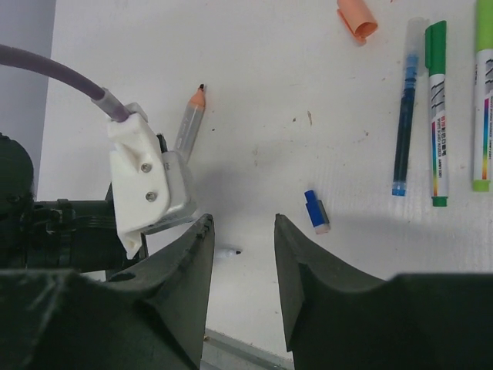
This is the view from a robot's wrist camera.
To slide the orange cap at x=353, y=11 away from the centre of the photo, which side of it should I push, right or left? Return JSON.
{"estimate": "left"}
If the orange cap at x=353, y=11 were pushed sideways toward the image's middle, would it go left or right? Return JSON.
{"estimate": "left"}
